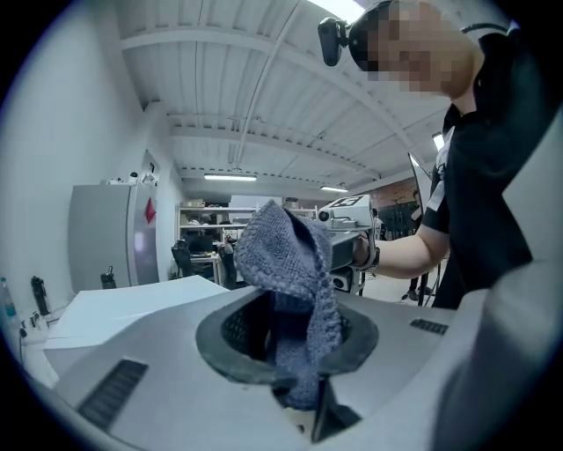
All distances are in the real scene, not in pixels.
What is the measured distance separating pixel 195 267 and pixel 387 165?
5327 mm

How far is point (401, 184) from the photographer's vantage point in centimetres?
315.9

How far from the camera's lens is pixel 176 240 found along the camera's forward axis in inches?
100.58

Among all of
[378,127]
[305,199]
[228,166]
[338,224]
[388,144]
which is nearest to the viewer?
[338,224]

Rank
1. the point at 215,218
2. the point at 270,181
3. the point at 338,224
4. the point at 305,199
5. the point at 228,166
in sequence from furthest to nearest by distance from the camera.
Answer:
the point at 305,199 → the point at 270,181 → the point at 215,218 → the point at 228,166 → the point at 338,224

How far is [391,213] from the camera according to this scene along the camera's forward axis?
2.984 metres

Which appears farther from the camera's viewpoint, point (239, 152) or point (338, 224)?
point (239, 152)

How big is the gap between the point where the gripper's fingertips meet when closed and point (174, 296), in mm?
388

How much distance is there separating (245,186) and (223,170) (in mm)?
780

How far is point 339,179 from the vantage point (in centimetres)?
419.6

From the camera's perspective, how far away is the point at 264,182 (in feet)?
12.915

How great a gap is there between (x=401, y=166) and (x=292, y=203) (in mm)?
3560

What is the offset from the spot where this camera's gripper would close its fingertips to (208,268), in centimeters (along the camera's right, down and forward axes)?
(-143.3, 87.2, 221.9)

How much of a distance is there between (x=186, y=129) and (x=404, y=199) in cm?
540.9

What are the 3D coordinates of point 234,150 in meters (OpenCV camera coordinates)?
(-0.984, -1.470, 2.487)

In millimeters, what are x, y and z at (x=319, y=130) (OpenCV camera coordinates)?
(667, -1589, 2035)

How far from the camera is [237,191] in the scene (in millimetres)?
3622

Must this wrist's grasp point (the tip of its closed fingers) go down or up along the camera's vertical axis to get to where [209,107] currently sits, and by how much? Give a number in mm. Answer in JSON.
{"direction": "up", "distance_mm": 1637}

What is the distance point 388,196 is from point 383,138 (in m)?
2.166

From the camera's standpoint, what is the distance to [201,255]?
8.292 feet

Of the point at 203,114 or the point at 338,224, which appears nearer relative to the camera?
the point at 338,224

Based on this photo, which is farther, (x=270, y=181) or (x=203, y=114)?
(x=270, y=181)

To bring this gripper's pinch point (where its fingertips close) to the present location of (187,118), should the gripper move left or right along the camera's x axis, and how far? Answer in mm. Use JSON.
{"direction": "left", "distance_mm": 1433}

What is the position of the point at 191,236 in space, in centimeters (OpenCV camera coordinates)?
(-199.9, 34.5, 259.8)

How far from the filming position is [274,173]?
3.733 m

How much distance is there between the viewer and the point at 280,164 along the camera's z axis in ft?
10.663

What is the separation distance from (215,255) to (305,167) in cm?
313.4
